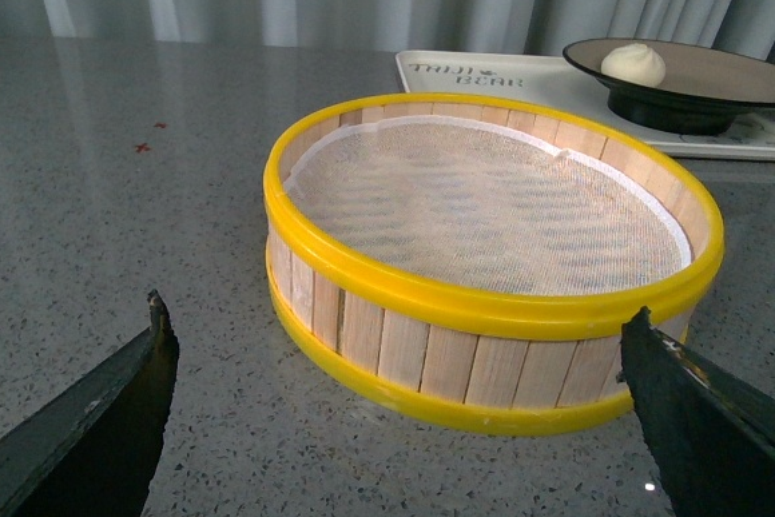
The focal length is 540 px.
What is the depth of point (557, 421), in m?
0.205
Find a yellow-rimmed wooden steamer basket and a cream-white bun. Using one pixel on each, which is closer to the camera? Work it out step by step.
Yellow-rimmed wooden steamer basket: pixel (485, 360), depth ≈ 19.0 cm
Cream-white bun: pixel (636, 64), depth ≈ 50.1 cm
Compare the depths: 19.0 < 50.1
Closer to the camera: yellow-rimmed wooden steamer basket
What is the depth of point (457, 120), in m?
0.362
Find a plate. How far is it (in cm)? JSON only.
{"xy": [711, 86], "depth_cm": 52.7}
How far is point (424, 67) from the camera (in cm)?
67.3
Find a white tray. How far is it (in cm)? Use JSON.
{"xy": [536, 79], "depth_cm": 65.2}
